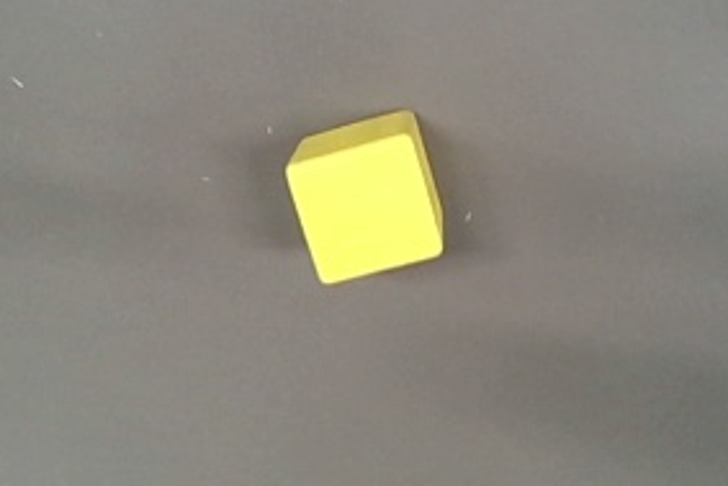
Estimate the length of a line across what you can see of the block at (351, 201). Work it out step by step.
Real size ≈ 5.4 cm
Endpoints: (297, 215), (437, 180)
Size in pixels = √((437 - 297)² + (215 - 180)²) = 144 px
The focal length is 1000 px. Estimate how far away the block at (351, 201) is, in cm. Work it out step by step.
Distance = focal length · real size / size in pixels = 1000 · 5.4 / 144 = 37.5 cm
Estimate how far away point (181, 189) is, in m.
0.429
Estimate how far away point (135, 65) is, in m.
0.418
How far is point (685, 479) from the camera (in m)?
0.443
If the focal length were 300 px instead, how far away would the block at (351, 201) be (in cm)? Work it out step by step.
Distance = focal length · real size / size in pixels = 300 · 5.4 / 144 = 11.2 cm
